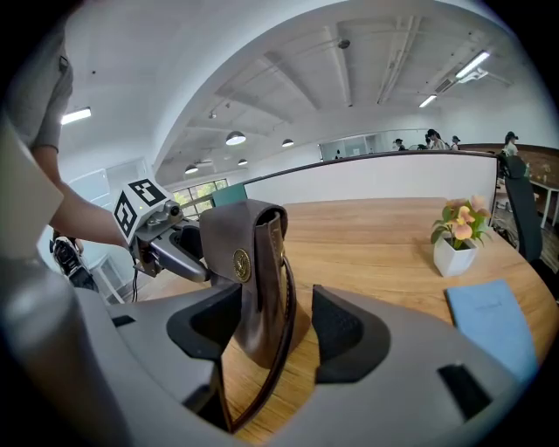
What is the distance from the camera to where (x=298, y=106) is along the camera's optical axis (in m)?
4.461

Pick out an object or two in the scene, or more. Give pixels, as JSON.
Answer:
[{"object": "backpack", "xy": [248, 280]}]

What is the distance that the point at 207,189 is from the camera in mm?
6351

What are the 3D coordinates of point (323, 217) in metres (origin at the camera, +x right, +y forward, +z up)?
(0.193, 0.575, 0.010)

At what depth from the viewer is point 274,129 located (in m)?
6.044

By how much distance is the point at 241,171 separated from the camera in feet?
24.290

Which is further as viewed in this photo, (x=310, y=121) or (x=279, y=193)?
(x=310, y=121)

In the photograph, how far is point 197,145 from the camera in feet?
15.250

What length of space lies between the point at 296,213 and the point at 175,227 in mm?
590

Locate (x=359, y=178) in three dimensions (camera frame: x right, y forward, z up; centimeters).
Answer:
(45.1, 67.3, 23.9)

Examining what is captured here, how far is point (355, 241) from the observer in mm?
352

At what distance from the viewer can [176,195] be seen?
526.0cm

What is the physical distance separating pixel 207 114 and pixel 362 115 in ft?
21.176

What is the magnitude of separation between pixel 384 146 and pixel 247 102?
6490 millimetres

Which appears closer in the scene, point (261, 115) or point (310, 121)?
point (261, 115)

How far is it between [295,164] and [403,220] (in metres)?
7.226

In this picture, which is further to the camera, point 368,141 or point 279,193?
point 368,141

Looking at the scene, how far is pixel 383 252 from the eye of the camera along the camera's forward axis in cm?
27.5
